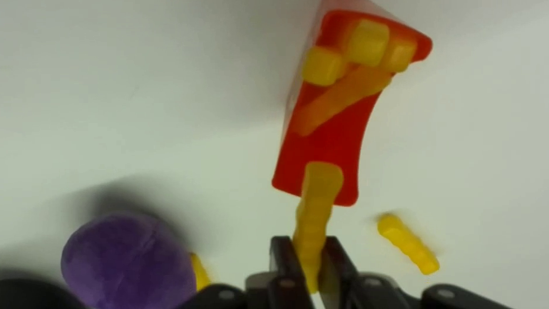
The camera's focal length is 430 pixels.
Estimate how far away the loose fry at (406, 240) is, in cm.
29.2
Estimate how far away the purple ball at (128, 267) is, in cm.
25.6
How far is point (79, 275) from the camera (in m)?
0.253
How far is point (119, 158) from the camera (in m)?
0.265
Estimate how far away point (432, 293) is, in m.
0.120
